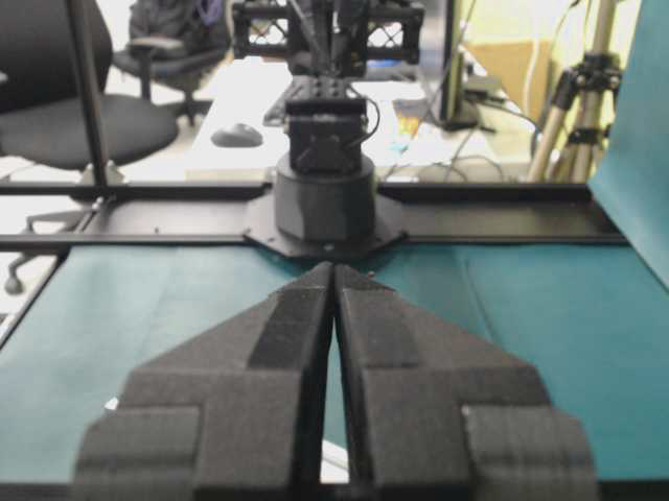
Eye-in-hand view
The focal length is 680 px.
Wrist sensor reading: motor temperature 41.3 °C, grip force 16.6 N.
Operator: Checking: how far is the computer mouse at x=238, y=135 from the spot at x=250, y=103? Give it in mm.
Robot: 298 millimeters
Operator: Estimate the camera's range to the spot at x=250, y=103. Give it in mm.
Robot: 1675 millimeters
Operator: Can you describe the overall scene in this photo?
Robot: Two dark gripper fingers reach forward over a flat surface edged by a black metal frame, with a black mechanical device mounted on the far side. Behind it are office furniture, cables and the legs of a tripod-like stand in a brightly lit room.
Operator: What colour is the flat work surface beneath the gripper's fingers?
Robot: The work surface is teal.
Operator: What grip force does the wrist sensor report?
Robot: The reported grip force is 16.6 N.
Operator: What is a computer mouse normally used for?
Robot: A computer mouse is normally used to move a pointer and click on things on a screen.
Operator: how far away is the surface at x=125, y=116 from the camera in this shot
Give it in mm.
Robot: 2024 millimeters
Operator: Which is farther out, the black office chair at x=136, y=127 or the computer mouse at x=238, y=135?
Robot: the black office chair
